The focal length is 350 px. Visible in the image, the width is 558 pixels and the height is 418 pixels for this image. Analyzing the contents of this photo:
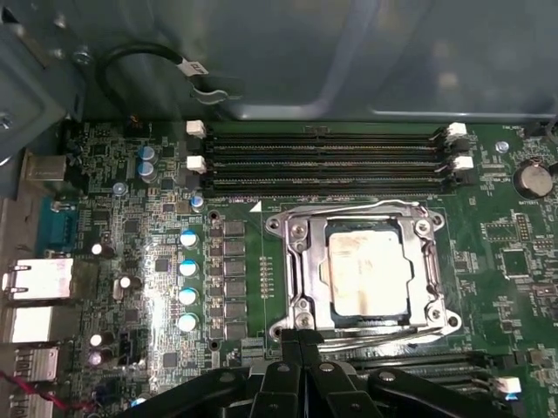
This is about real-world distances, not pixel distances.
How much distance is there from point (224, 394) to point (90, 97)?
0.151m

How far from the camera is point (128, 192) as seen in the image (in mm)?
185

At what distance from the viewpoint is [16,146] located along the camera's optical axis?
0.440 feet

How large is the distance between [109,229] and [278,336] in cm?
10.3

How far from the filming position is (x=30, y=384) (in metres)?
0.145

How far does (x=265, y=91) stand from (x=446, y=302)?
0.495 feet

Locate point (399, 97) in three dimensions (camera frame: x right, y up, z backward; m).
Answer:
(0.068, 0.064, -0.190)

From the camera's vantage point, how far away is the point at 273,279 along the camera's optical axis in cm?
18.1

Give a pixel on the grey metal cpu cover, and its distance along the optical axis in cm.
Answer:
(298,262), 18.0 cm

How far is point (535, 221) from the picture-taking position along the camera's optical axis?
20.6cm

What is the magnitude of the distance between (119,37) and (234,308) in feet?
0.424

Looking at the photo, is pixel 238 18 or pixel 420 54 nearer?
pixel 238 18

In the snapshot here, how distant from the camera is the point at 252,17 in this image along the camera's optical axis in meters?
0.136

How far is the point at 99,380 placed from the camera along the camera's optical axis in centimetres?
16.0

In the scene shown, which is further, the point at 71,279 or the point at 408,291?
the point at 408,291

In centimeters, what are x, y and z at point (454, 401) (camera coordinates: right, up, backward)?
(5.0, -5.3, -9.6)

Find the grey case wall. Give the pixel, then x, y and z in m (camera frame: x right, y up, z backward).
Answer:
(366, 61), at (0.042, 0.071, -0.161)

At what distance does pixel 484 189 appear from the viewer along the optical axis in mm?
207

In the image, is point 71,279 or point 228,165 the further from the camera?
point 228,165
